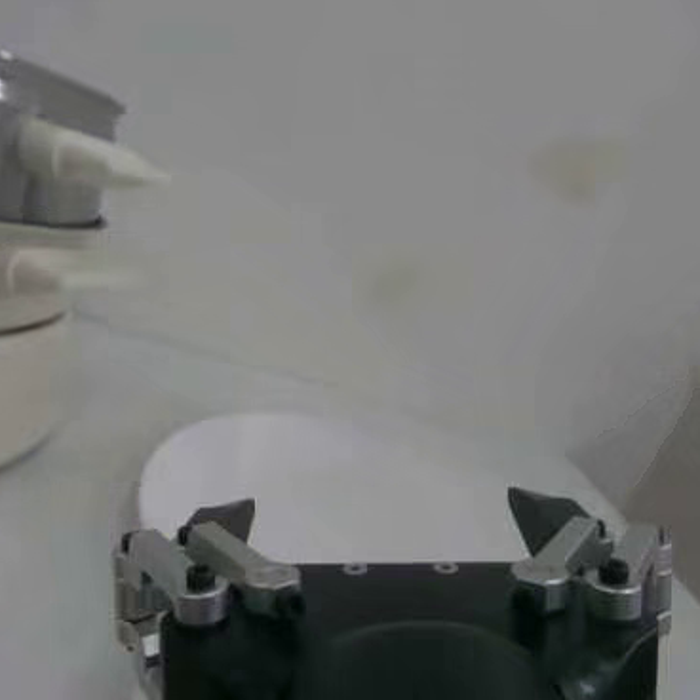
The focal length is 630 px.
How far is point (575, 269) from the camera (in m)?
0.725
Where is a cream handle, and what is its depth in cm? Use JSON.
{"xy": [61, 155], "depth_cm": 29.5}
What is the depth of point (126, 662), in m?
0.261
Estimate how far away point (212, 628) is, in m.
0.145
